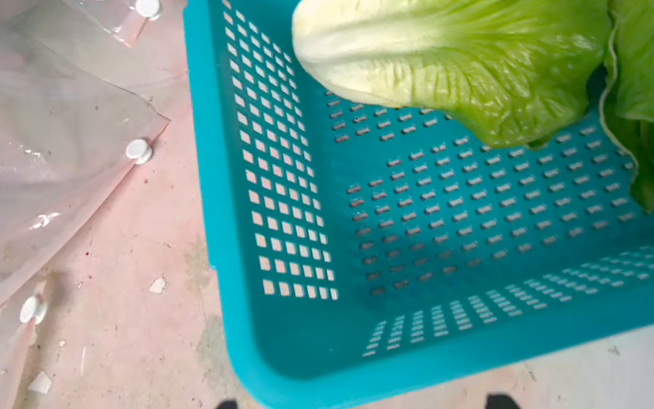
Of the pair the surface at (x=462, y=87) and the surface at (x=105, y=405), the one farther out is the surface at (x=105, y=405).
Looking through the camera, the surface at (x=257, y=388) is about 0.200 metres away.
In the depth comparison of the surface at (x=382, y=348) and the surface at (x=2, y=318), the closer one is the surface at (x=382, y=348).
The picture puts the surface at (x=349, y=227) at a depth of 0.310 metres.
